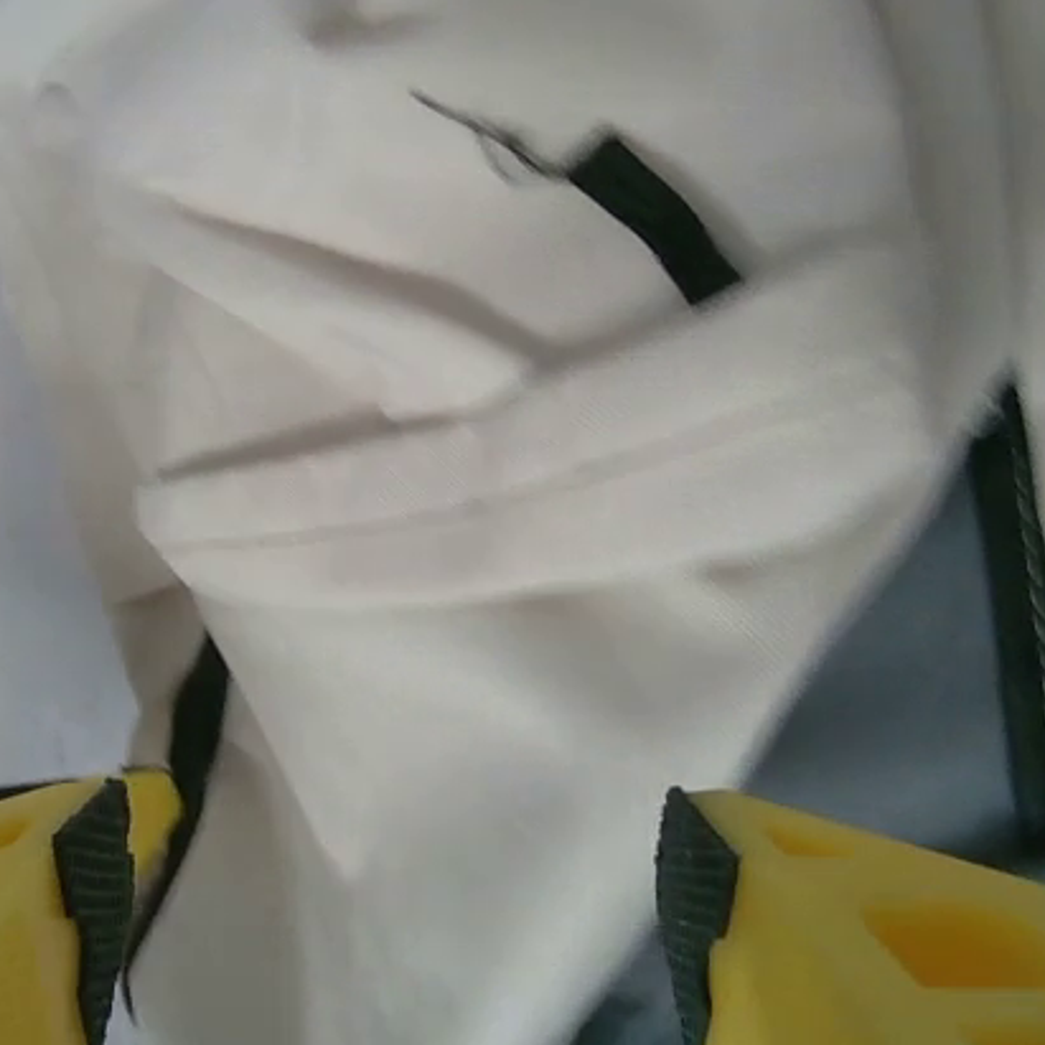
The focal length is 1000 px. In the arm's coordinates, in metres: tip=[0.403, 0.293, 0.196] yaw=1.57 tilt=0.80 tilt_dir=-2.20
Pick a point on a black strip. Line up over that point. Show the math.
Black strip: at (1033, 657)
Where the gripper would land: (757, 668)
Offset right in the image ≈ 0.030 m
Offset up in the image ≈ -0.006 m
Image right, in the arm's axes = (cos(yaw), sin(yaw)) = (cos(1.57), sin(1.57)) = (0.001, 1.000)
Image up, in the arm's axes = (-sin(yaw), cos(yaw)) = (-1.000, 0.001)
Move = offset right × image right + offset up × image up = 0.030 × (0.001, 1.000) + (-0.006) × (-1.000, 0.001) = (0.006, 0.030) m
Target = tip + move = (0.403, 0.293) + (0.006, 0.030) = (0.409, 0.323) m
Distance to move = √(0.006² + 0.030²) = 0.031 m
Lined up already (within 0.02 m)? 0.031 ≥ 0.02, so no
